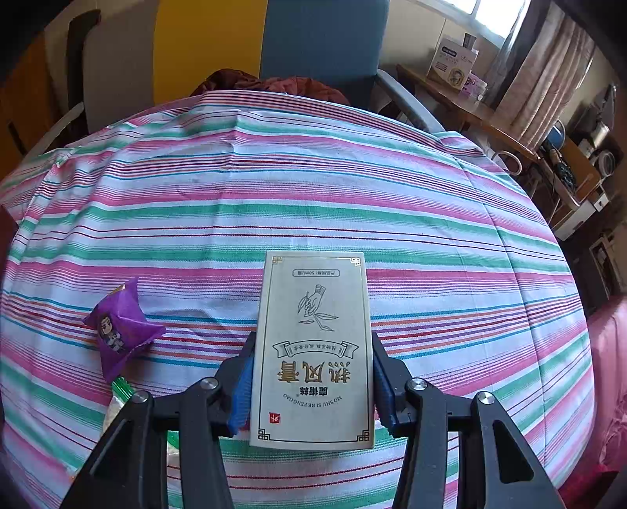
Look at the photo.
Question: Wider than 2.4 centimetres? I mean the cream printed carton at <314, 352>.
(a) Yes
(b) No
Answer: (a)

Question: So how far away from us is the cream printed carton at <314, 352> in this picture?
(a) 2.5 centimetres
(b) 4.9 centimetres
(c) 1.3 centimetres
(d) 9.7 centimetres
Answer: (d)

